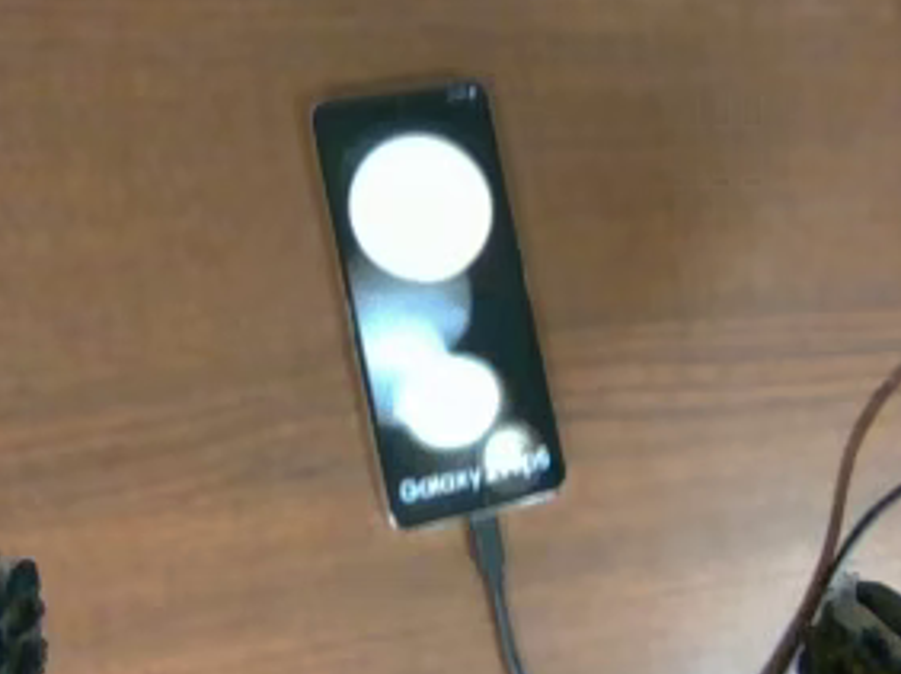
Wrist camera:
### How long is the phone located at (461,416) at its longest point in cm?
Approx. 16.3 cm.

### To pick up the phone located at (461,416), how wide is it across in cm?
Approx. 7.0 cm.

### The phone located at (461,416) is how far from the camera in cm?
Approx. 39.6 cm.

